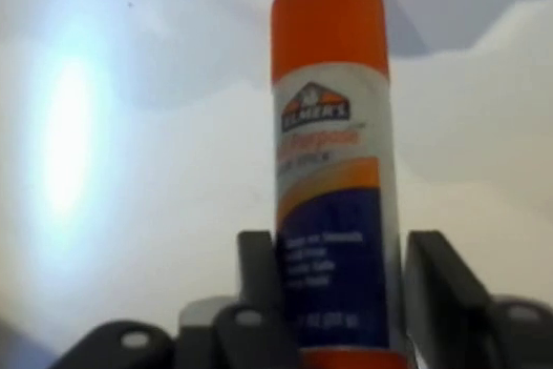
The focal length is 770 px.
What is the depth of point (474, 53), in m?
0.20
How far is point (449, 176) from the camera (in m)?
0.26
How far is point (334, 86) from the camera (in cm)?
16.6
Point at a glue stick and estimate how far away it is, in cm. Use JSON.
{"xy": [338, 245], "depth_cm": 15.5}
